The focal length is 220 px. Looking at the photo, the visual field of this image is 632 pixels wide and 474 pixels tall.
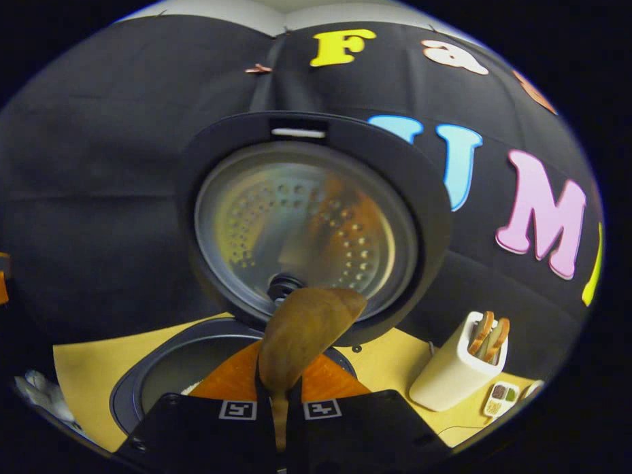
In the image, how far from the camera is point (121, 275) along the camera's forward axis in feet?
1.842

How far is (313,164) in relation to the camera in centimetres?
13.6

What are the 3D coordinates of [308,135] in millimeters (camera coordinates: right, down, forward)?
(-2, -70, 121)

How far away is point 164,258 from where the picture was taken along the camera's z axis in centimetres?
70.8

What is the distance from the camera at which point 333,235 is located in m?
0.170

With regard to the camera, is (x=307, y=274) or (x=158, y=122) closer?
(x=307, y=274)

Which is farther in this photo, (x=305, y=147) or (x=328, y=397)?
(x=305, y=147)

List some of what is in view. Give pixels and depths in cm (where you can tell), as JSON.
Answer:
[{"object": "cooker", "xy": [167, 365]}, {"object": "raised lid", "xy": [310, 220], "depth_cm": 16.6}, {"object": "spoon", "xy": [303, 336]}, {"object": "holder", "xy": [456, 370]}]

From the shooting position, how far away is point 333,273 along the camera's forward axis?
19.1 cm

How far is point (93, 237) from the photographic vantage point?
0.443m

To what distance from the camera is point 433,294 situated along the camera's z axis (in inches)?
21.63

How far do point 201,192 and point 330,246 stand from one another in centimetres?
11.9

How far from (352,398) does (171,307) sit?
39.64 inches

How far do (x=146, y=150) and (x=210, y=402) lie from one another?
2.589 ft

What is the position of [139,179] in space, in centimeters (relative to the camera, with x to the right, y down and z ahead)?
(-57.4, -23.5, 52.9)

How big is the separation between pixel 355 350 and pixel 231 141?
1.623ft

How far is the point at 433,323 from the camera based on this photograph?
0.552 m

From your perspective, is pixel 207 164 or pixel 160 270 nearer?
pixel 207 164
